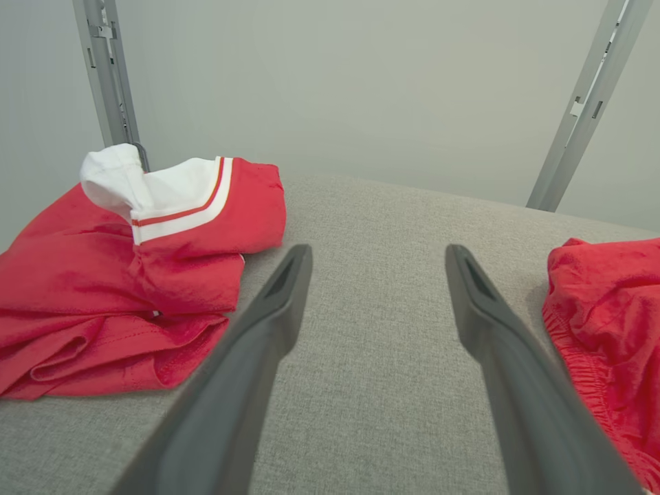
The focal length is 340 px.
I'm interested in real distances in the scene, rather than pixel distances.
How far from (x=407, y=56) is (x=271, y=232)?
54.6 centimetres

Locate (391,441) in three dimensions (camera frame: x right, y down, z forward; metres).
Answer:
(0.036, 0.112, 0.193)

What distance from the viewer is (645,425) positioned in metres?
0.178

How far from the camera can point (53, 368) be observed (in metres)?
0.205

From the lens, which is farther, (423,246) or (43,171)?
(43,171)

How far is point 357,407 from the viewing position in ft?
0.682

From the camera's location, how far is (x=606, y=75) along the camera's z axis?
1.920 feet

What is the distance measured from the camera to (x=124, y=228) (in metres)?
0.261

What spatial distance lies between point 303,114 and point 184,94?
280mm

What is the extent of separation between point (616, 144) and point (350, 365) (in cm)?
78.7

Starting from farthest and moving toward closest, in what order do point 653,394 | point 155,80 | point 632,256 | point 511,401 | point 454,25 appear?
point 155,80 → point 454,25 → point 632,256 → point 653,394 → point 511,401

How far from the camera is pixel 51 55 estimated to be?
57.6 cm

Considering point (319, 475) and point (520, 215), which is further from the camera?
point (520, 215)

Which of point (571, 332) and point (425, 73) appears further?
point (425, 73)

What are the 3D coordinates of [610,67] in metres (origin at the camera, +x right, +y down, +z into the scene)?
(0.547, -0.353, 0.576)

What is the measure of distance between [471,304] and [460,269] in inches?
0.53

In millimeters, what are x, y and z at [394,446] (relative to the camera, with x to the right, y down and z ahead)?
(37, 114, 191)

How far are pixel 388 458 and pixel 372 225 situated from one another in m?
0.235

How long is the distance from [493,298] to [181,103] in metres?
0.882

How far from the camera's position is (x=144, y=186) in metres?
0.215

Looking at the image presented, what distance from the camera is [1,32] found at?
0.492 metres

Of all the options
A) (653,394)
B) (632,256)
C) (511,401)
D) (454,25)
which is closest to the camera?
(511,401)

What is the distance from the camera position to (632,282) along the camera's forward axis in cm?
20.7
